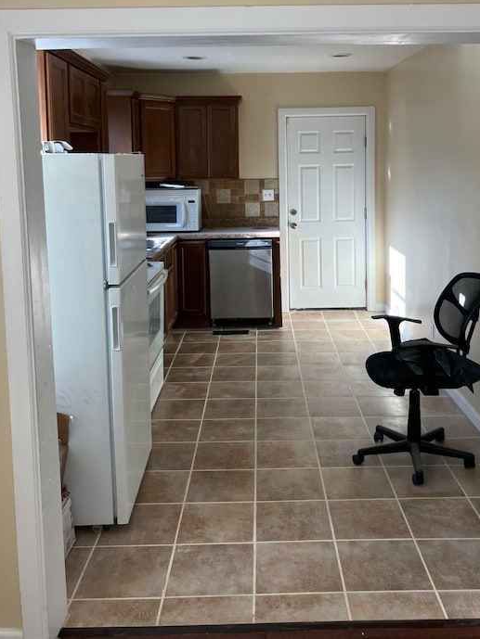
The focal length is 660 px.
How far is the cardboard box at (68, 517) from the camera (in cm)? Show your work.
Edge pixels: (64, 486), (69, 553)
Actual size ≈ 26.9 cm
Size in the image = sqrt((69 - 64)^2 + (553 - 486)^2) = 67 px
Depth = focal length * actual size / size in the image = 660 * 26.9 / 67 = 265.0 cm
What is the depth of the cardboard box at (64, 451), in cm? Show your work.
Edge pixels: (58, 413), (62, 490)
Actual size ≈ 31.6 cm
Size in the image = sqrt((62 - 58)^2 + (490 - 413)^2) = 77 px
Depth = focal length * actual size / size in the image = 660 * 31.6 / 77 = 270.9 cm
